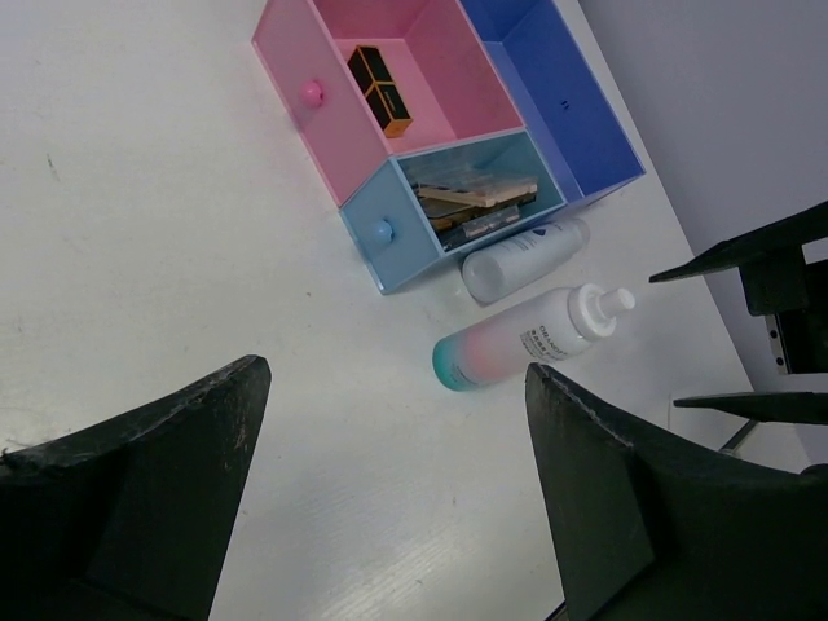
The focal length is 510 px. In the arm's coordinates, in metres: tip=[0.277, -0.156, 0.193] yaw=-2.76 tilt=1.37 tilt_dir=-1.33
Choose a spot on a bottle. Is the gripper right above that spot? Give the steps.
Bottle: at (556, 324)
Spot straight below the gripper: (222, 458)
Gap right in the picture ~ 0.146 m
Gap up in the picture ~ 0.075 m
Picture right, in the arm's axes = (cos(yaw), sin(yaw)) = (cos(-2.76), sin(-2.76)) = (-0.928, -0.372)
Picture up, in the arm's axes = (-sin(yaw), cos(yaw)) = (0.372, -0.928)
Move = gap right * picture right + gap up * picture up = 0.146 * (-0.928, -0.372) + 0.075 * (0.372, -0.928) = (-0.108, -0.124) m
Goal = tip + move = (0.277, -0.156) + (-0.108, -0.124) = (0.169, -0.280) m
Distance to move = sqrt((-0.108)**2 + (-0.124)**2) = 0.164 m
Lined up (within 0.02 m)? 0.164 >= 0.02, so no
